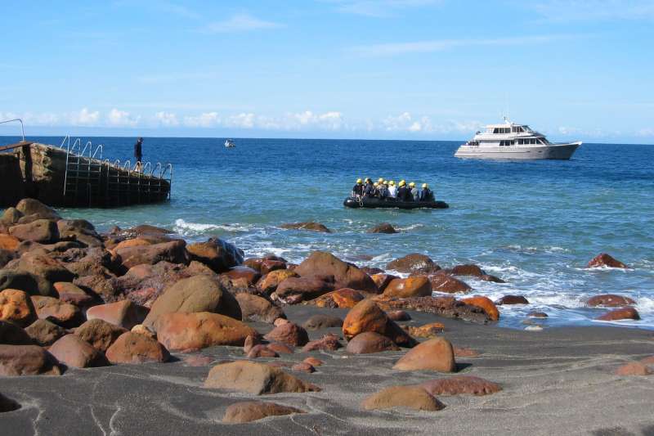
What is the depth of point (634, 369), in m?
7.004
